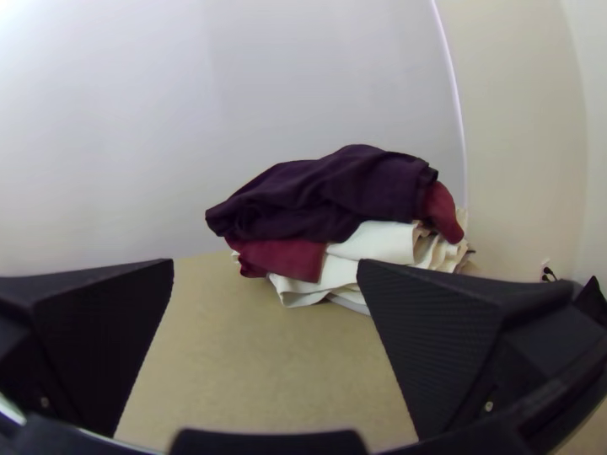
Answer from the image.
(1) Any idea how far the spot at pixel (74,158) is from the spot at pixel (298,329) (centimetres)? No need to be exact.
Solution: Close to 64cm.
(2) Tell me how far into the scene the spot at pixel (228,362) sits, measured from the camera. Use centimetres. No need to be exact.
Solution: About 26cm from the camera.
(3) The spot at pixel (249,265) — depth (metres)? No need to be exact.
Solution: Depth: 0.37m.
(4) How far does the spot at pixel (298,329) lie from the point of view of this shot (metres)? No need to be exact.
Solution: That's 0.31m.
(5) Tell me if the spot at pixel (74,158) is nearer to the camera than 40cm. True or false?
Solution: false
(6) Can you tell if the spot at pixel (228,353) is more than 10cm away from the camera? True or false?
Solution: true
